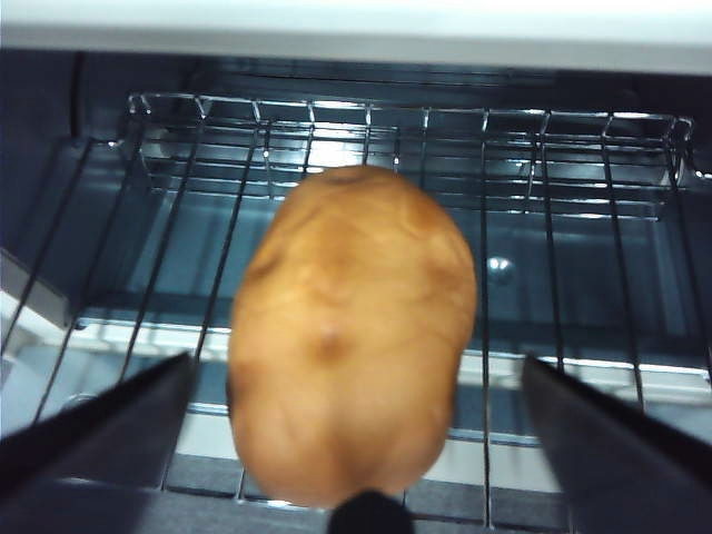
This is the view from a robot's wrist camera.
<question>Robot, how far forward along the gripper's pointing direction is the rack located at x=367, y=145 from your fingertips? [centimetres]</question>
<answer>15.8 centimetres</answer>
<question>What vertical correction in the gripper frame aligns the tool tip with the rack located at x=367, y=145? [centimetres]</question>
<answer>Up 3.6 centimetres</answer>
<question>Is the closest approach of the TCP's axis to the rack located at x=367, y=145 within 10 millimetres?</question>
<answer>No</answer>
